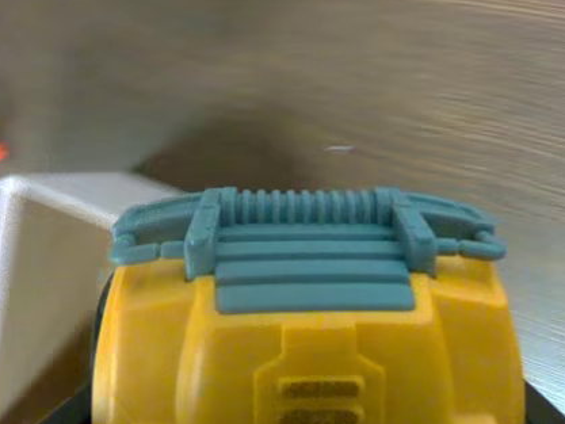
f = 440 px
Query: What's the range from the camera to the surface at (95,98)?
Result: 0.33 meters
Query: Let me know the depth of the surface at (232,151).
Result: 0.30 meters
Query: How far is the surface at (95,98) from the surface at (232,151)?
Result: 0.12 meters
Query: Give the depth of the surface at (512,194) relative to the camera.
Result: 0.25 meters
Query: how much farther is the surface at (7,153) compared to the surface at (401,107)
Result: 0.10 meters
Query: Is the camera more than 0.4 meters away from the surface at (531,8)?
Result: no
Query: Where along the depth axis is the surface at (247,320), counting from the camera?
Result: 0.05 meters
